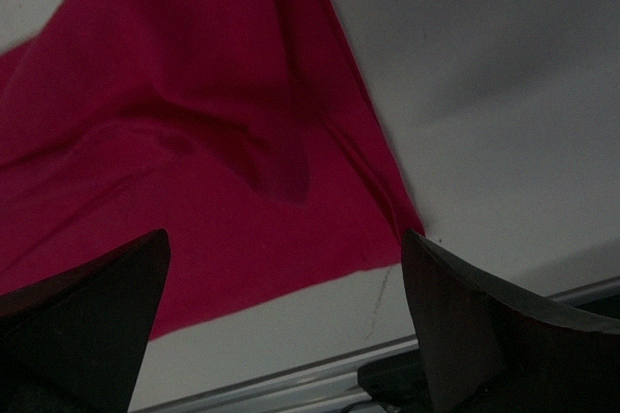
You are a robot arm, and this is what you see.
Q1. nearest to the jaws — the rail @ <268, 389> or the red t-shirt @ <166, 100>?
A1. Out of the rail @ <268, 389> and the red t-shirt @ <166, 100>, the TCP is closer to the red t-shirt.

